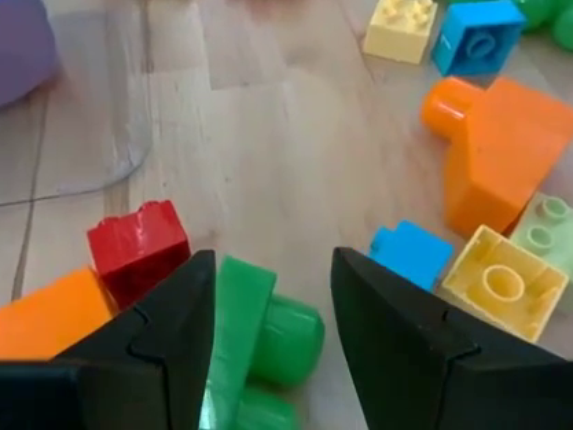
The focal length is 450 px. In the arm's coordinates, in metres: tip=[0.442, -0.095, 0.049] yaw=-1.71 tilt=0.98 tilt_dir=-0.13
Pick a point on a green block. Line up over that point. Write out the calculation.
Green block: at (253, 335)
Where the gripper would land: (272, 317)
Gap right in the picture ≈ -0.006 m
Gap up in the picture ≈ -0.006 m
Picture right, in the arm's axes = (cos(yaw), sin(yaw)) = (cos(-1.71), sin(-1.71)) = (-0.139, -0.990)
Picture up, in the arm's axes = (-sin(yaw), cos(yaw)) = (0.990, -0.139)
Move = gap right * picture right + gap up * picture up = -0.006 * (-0.139, -0.990) + (-0.006) * (0.990, -0.139) = (-0.005, 0.007) m
Goal = tip + move = (0.442, -0.095) + (-0.005, 0.007) = (0.437, -0.088) m
Length of the move = sqrt((-0.005)^2 + 0.007^2) = 0.009 m
Lined up to begin with (within 0.02 m)? 0.009 < 0.02, so yes
